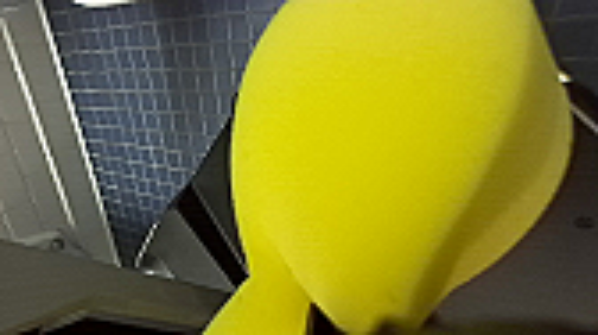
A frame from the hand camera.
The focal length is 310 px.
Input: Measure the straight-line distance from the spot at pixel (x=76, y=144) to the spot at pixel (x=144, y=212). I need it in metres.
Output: 0.314 metres
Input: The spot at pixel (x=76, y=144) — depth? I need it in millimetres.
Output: 1003 millimetres
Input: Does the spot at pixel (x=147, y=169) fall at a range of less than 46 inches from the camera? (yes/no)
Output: yes
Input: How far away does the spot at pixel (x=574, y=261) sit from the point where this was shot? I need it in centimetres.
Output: 22.5 centimetres
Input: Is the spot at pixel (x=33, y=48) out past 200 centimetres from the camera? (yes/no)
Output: no
